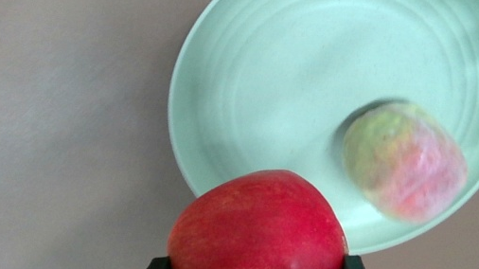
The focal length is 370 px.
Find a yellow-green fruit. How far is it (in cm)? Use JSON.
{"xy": [405, 160], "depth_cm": 22.2}
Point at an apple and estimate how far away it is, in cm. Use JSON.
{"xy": [257, 259], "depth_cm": 13.2}
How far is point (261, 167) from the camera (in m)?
0.280
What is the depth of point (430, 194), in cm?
22.5
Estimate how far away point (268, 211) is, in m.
0.141
